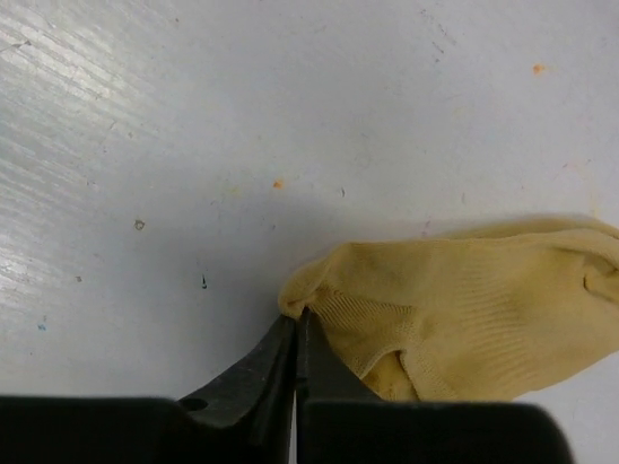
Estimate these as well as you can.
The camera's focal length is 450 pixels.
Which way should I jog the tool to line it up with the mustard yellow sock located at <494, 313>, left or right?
right
